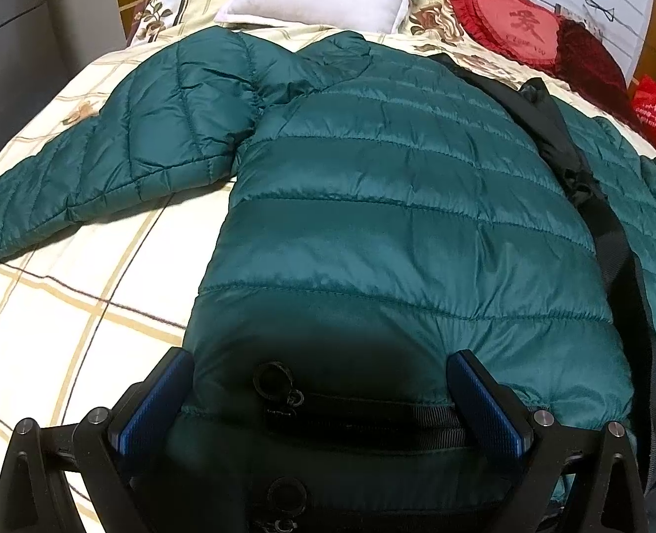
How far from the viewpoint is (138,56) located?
36.3 cm

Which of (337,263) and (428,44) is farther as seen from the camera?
(428,44)

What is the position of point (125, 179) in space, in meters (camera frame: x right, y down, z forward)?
(-0.121, -0.053, 0.148)

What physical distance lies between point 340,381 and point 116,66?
1.900 ft

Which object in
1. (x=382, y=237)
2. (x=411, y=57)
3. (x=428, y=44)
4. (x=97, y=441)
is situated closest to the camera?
(x=97, y=441)

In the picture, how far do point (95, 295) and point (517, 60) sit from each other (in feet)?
3.527

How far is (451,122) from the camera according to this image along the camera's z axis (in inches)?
7.09

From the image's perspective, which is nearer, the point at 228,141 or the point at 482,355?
the point at 482,355

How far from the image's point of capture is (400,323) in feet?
0.334

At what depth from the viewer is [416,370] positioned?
0.094 meters

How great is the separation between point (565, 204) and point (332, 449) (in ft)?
0.623

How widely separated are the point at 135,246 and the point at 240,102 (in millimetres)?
110

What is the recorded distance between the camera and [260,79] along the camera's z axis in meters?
0.175

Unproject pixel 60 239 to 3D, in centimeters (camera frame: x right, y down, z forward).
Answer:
(-18.3, -2.0, 14.9)

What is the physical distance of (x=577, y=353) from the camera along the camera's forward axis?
93 millimetres

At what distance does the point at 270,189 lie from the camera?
133 mm

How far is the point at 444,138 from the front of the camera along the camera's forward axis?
16.4 centimetres
